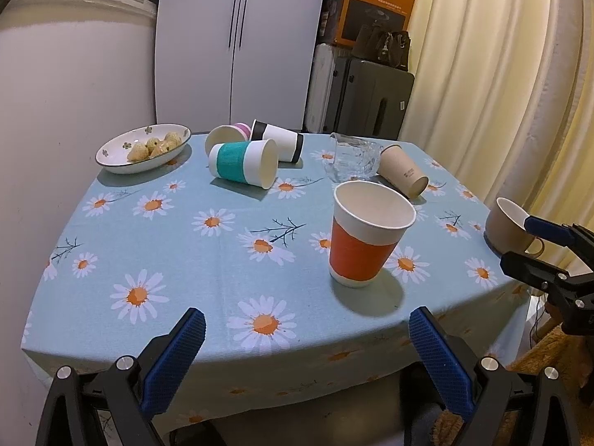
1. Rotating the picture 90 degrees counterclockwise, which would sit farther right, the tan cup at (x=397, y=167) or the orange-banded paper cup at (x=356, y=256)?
the orange-banded paper cup
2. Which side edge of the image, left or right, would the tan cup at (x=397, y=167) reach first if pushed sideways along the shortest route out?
right
